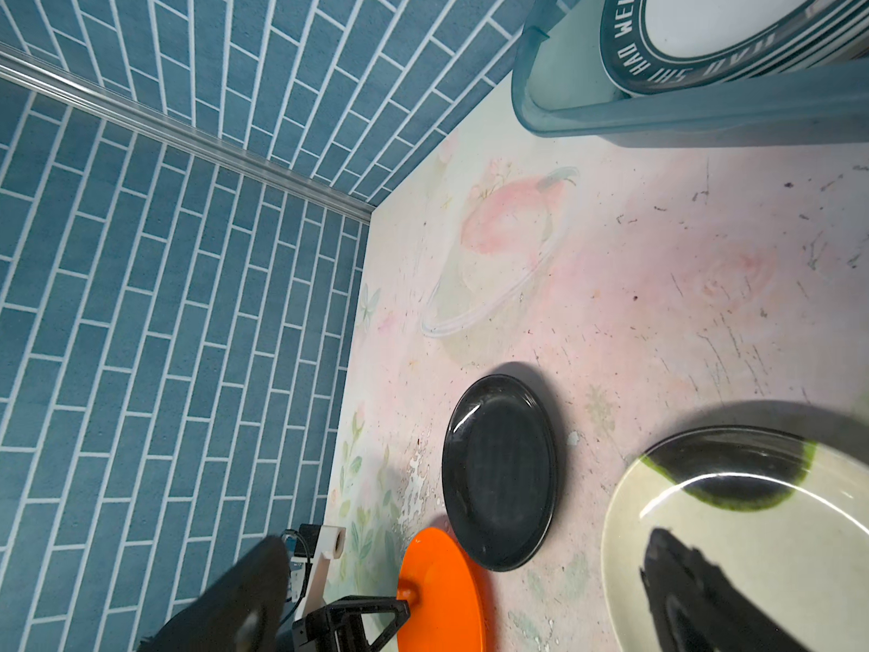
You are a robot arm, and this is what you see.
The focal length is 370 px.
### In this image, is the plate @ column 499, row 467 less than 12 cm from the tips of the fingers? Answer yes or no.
no

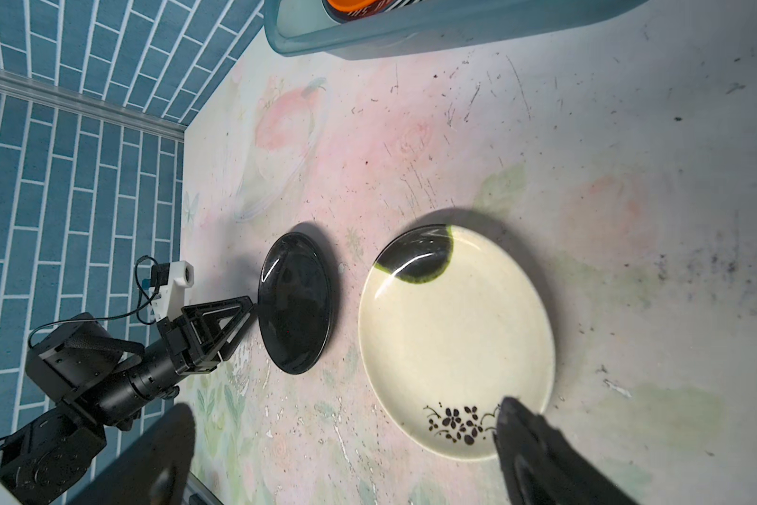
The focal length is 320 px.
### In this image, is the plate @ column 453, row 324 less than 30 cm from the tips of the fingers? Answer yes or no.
yes

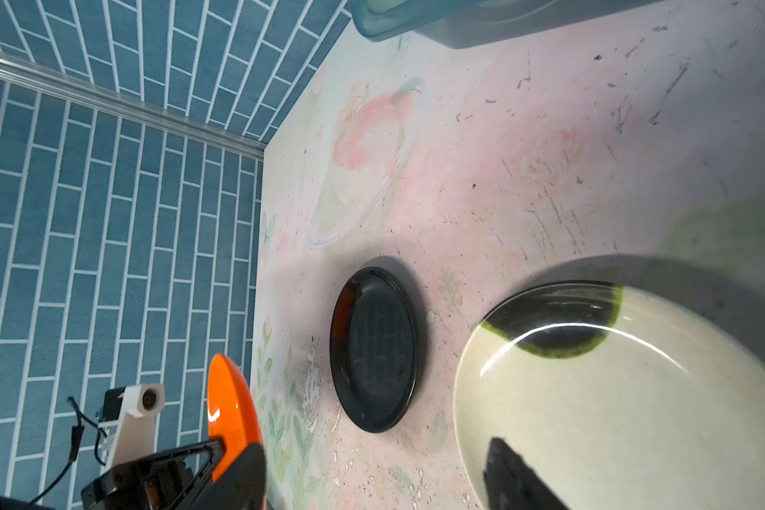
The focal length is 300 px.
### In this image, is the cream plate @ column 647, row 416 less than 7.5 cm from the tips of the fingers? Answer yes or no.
no

